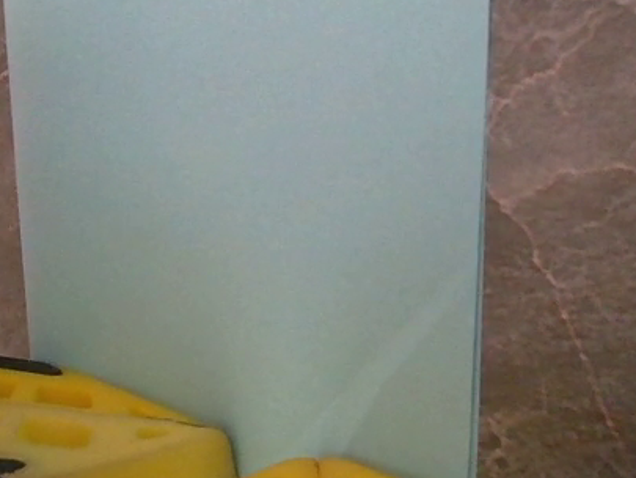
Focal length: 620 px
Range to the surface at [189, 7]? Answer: 0.082 m
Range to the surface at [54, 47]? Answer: 0.102 m
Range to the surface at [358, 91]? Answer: 0.067 m
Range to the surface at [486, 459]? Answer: 0.062 m
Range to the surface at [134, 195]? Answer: 0.093 m
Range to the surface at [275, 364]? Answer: 0.079 m
